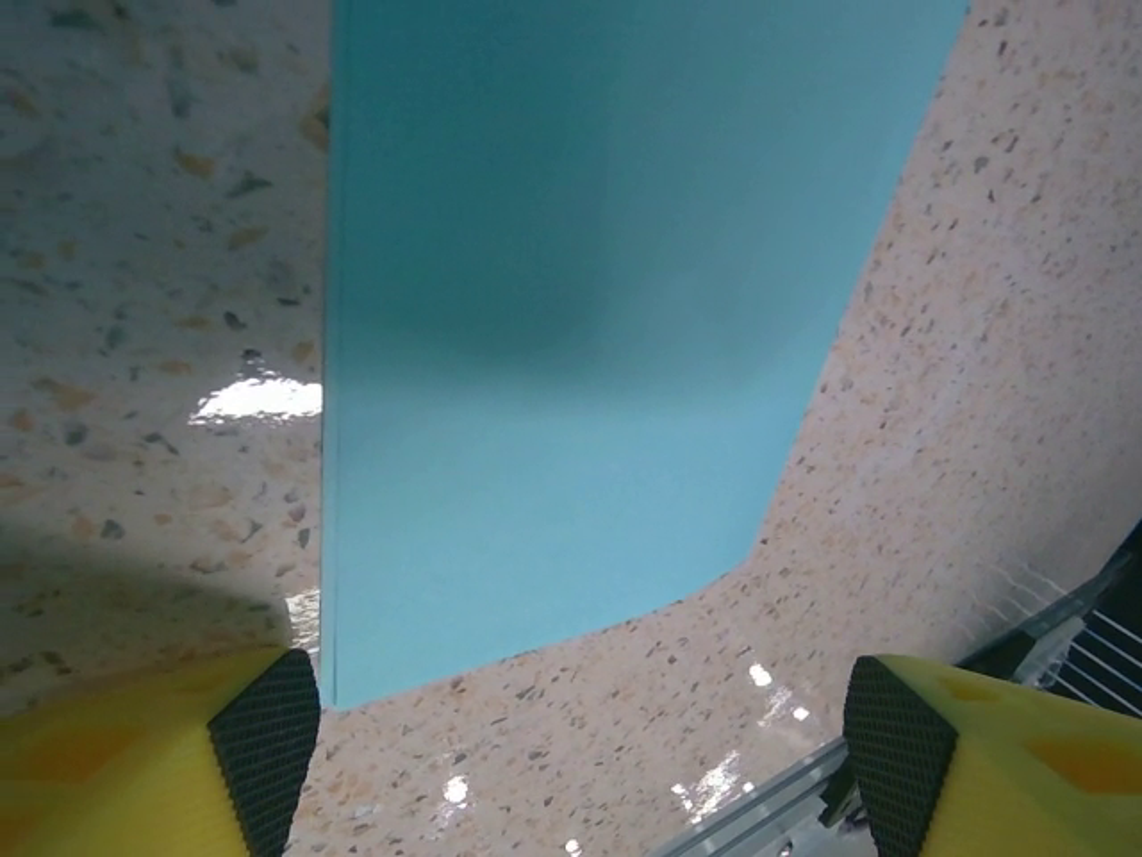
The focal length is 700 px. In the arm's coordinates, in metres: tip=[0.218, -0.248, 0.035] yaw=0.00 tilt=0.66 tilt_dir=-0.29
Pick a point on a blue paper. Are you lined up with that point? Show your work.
Blue paper: pixel (609, 209)
Going straight down, the gripper lands at: (485, 566)
Offset right in the picture ≈ 0.023 m
Offset up in the picture ≈ 0.053 m
Picture right, in the arm's axes = (cos(yaw), sin(yaw)) = (cos(0.00), sin(0.00)) = (1.000, 0.000)
Picture up, in the arm's axes = (-sin(yaw), cos(yaw)) = (0.000, 1.000)
Move = offset right × picture right + offset up × picture up = 0.023 × (1.000, 0.000) + 0.053 × (0.000, 1.000) = (0.023, 0.053) m
Target = tip + move = (0.218, -0.248) + (0.023, 0.053) = (0.241, -0.195) m
Length of the move = √(0.023² + 0.053²) = 0.058 m
Lined up (within 0.02 m)? 0.058 ≥ 0.02, so no
